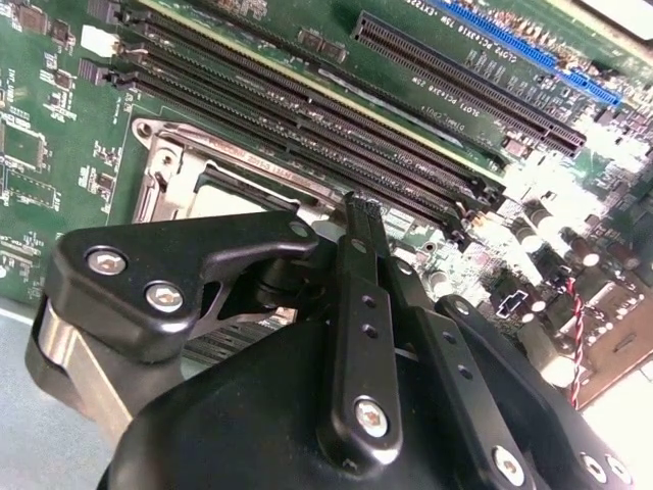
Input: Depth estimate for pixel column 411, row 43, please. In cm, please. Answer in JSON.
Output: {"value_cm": 12.8}
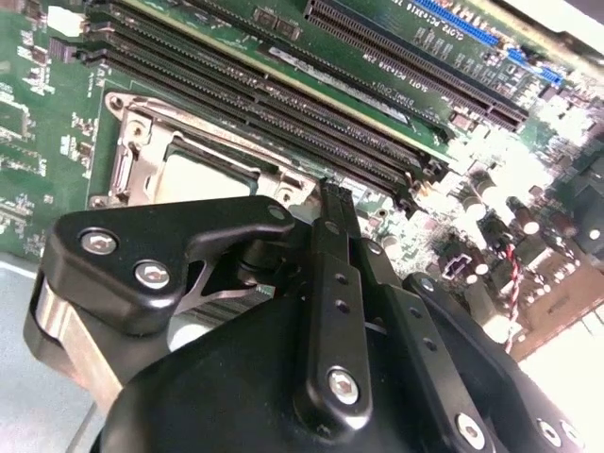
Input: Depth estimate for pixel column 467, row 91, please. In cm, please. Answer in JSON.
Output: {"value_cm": 13.3}
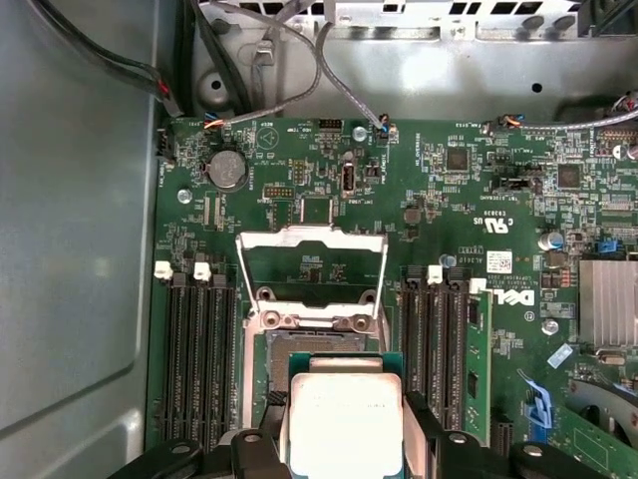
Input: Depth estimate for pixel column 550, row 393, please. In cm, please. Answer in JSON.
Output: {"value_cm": 20.1}
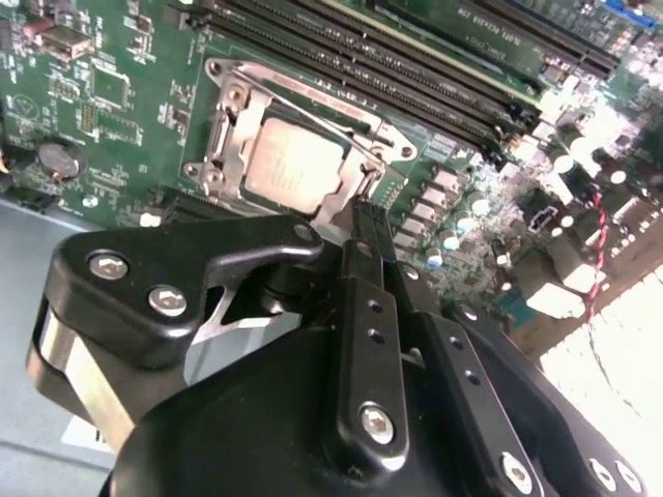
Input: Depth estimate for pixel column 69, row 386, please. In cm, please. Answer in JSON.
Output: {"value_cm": 8.0}
